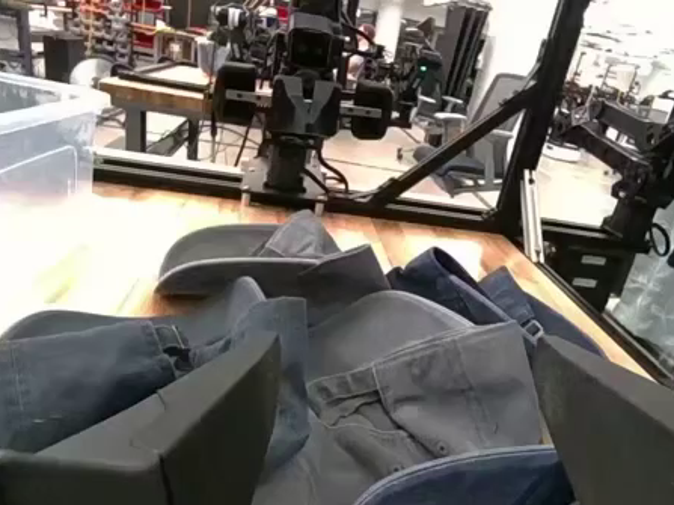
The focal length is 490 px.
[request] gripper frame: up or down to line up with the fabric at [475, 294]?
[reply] down
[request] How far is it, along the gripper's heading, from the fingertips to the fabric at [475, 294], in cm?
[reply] around 26.9 centimetres
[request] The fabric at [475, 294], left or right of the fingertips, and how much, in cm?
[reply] right by 7.2 centimetres
